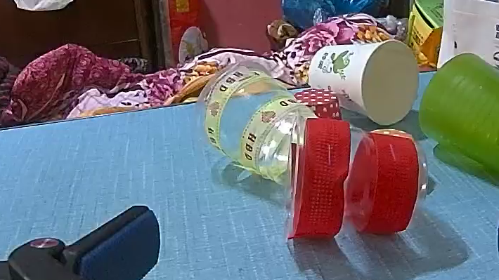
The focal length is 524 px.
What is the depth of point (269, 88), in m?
0.368
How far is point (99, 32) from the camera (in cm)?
242.7
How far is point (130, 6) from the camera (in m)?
2.429
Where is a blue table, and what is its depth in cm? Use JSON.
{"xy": [61, 184], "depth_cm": 36.2}
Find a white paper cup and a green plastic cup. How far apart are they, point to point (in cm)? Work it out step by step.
White paper cup: at (370, 78), depth ≈ 42.8 cm
Green plastic cup: at (486, 117), depth ≈ 35.2 cm
Difference across the image ≈ 8.0 cm
Depth difference = 42.8 − 35.2 = 7.6 cm
Distance = √(difference across the image² + depth difference²) = √(8.0² + 7.6²) = 11.0 cm
